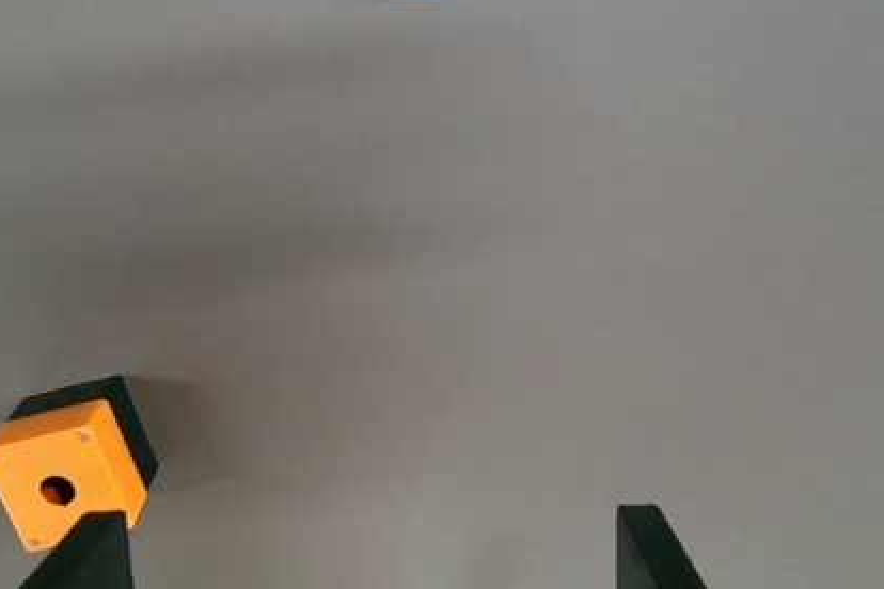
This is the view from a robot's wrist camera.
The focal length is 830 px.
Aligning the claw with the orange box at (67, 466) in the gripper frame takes 8.1 inches to the left and 5.0 inches down.
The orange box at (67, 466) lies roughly 16.0 inches from the fingertips.
